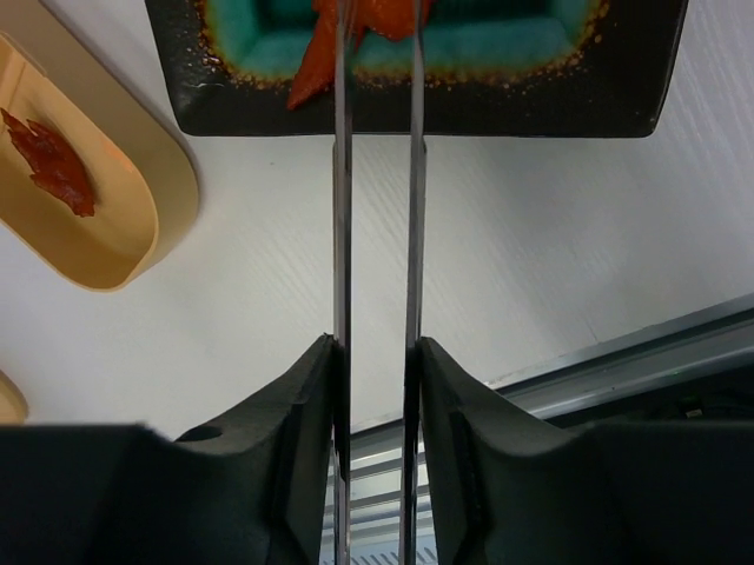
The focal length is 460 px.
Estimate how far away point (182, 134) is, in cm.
24.8
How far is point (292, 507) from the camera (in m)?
0.074
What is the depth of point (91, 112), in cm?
21.1
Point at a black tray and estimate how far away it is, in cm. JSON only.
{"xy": [514, 81], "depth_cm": 17.6}
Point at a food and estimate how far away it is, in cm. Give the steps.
Location: (59, 173)
Edge pixels: (31, 173), (68, 145)
Size in the image = sqrt((68 - 31)^2 + (173 - 145)^2) = 46 px
True size ≈ 2.5 cm
Depth = focal length * true size / size in the image = 460 * 2.5 / 46 = 25.0 cm
